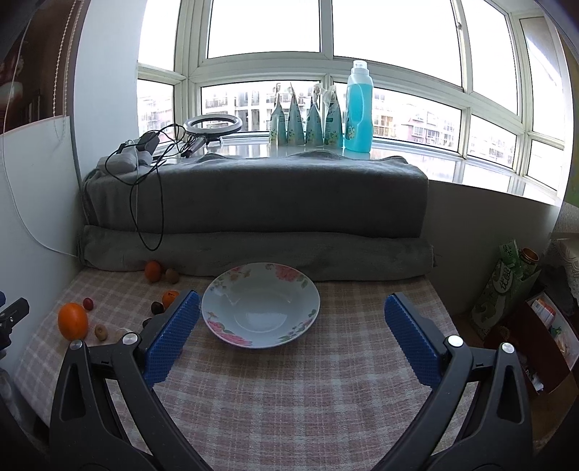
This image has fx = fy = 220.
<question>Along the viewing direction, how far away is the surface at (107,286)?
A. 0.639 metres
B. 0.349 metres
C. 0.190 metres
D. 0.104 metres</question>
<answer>B</answer>
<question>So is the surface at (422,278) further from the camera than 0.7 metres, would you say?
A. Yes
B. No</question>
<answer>B</answer>
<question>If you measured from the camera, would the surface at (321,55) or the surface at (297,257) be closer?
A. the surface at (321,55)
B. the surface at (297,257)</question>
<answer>B</answer>
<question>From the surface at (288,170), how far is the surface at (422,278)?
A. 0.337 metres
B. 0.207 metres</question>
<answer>A</answer>
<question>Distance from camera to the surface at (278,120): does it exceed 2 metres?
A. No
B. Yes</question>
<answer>A</answer>
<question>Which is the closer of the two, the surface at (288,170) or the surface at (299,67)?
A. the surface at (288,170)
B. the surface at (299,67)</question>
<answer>A</answer>
